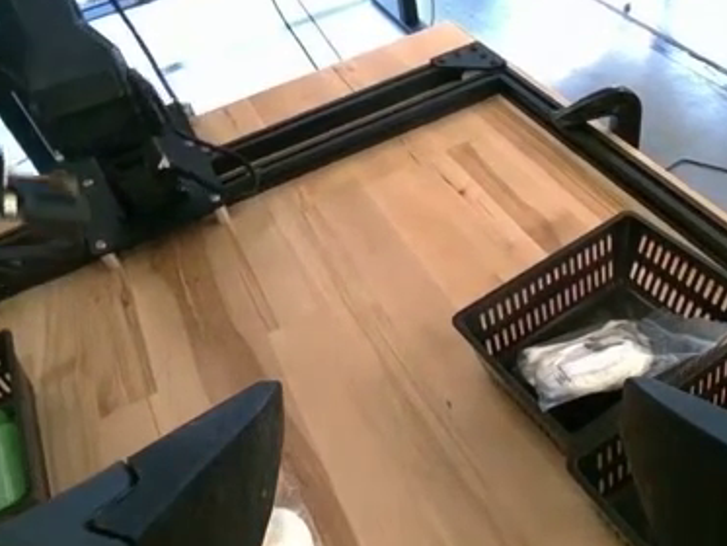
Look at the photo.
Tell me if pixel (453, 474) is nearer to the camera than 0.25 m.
no

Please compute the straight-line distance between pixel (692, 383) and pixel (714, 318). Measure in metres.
0.079

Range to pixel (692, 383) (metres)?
0.333

